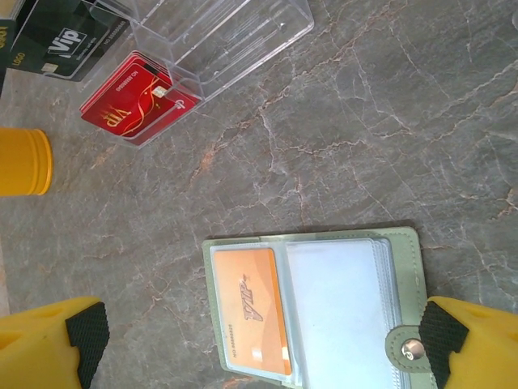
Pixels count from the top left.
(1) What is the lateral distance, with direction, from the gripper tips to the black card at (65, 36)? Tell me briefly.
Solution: Best guess: 13.6 cm left.
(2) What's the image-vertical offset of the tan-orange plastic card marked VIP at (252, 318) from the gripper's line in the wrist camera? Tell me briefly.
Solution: Looks like 10.6 cm down.
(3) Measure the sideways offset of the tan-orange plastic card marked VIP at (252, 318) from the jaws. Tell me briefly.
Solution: Should be 0.7 cm left.
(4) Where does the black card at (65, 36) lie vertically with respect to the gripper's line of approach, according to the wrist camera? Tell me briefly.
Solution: Around 7.4 cm up, I think.
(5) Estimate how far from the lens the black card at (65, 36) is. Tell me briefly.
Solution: Estimated at 21.7 cm.
